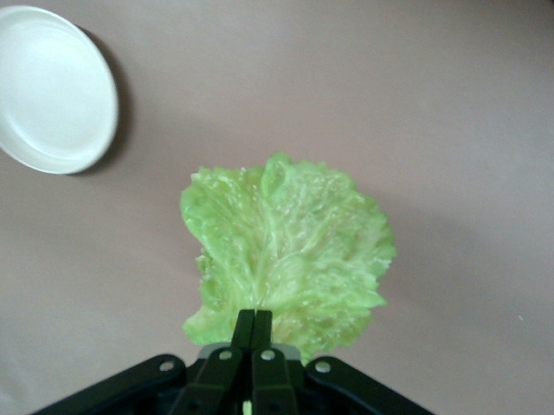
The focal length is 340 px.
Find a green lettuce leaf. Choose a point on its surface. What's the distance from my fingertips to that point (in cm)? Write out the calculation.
Where the fingertips would meet: at (257, 330), depth ≈ 16.4 cm
Green lettuce leaf: at (299, 245), depth ≈ 17.7 cm
Ahead = object depth - fingertip depth = 17.7 - 16.4 = 1.3 cm
Right of the fingertips ≈ 2.1 cm
Down from the fingertips ≈ -4.0 cm
Straight-line distance = √(ahead² + right² + down²) = √(1.3² + 2.1² + (-4.0)²) = 4.7 cm
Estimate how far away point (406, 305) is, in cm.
46.4
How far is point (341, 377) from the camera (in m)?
0.104
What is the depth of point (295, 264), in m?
0.173
